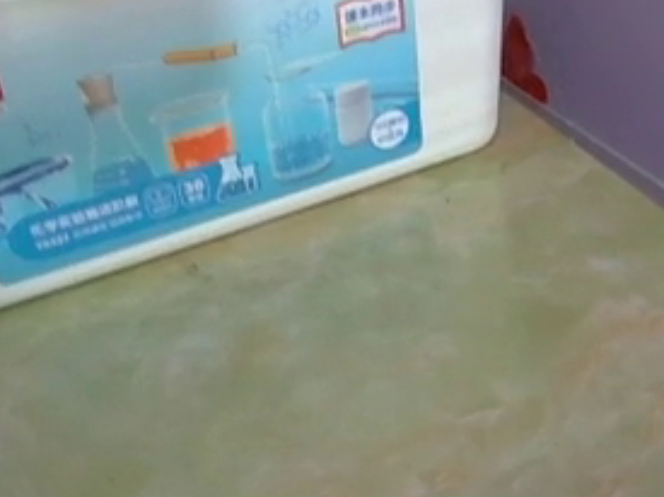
which is nearer, pixel (286, 196) or pixel (15, 389)
Format: JSON
Answer:
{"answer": "pixel (15, 389)"}
Tell me the distance between pixel (532, 61) and pixel (37, 305). Give it in centimeters. Format: JSON
Answer:
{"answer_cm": 34.0}
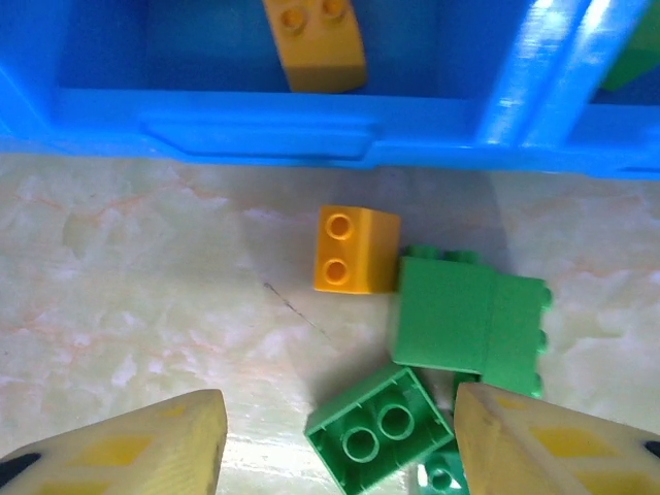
which is nearer, pixel (321, 398) or pixel (513, 432)
Format: JSON
Answer:
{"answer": "pixel (513, 432)"}
Tell me the distance between pixel (513, 432) and pixel (188, 231). Give it in centimeters. Format: JSON
Answer:
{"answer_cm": 15.0}
